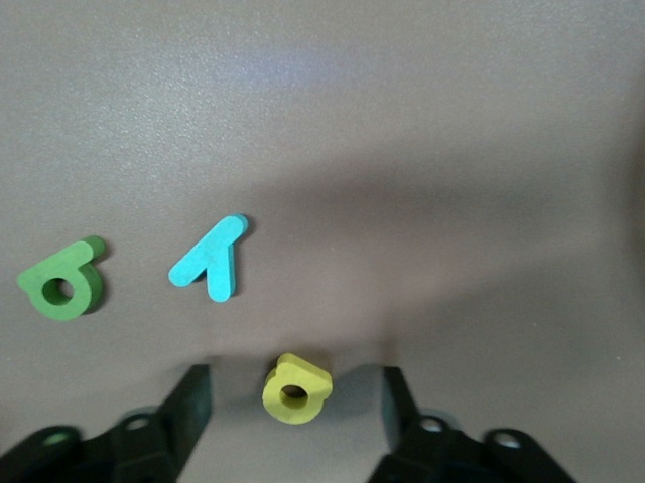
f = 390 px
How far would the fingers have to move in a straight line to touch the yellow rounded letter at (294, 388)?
The gap from the gripper tips to the yellow rounded letter at (294, 388) is around 0.3 cm.
